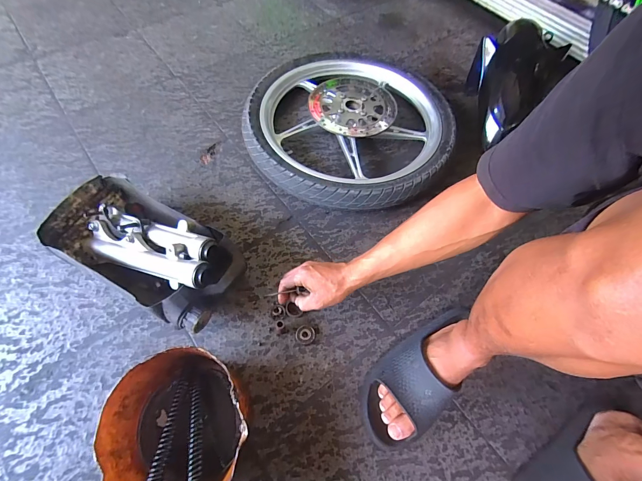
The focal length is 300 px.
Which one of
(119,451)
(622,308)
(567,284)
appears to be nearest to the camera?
(622,308)

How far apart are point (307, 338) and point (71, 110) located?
0.84m

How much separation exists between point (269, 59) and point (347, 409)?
964mm

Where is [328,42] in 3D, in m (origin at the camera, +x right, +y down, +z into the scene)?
(0.024, -0.643, 0.987)

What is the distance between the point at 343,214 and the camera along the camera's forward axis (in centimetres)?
68.2

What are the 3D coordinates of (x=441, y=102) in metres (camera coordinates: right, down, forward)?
(0.310, -0.354, 0.779)

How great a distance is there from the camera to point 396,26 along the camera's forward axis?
41.58 inches

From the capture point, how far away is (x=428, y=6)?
1.11m

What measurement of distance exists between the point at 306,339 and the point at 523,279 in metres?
0.38

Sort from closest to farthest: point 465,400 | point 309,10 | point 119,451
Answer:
point 119,451, point 465,400, point 309,10

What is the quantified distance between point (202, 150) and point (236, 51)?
41.3cm

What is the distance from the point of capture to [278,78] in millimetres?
790

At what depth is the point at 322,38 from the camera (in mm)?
1003

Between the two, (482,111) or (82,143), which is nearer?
(82,143)

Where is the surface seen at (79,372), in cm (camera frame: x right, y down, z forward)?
(-40.2, 22.0, 50.6)

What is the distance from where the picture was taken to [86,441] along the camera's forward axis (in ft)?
1.51

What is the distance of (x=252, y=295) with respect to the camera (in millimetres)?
586

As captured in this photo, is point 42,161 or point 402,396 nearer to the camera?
point 402,396

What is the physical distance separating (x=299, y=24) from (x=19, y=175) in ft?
2.98

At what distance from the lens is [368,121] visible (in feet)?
2.34

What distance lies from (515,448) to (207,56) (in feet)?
3.89

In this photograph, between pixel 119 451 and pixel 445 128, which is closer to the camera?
pixel 119 451

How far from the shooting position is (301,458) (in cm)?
46.8
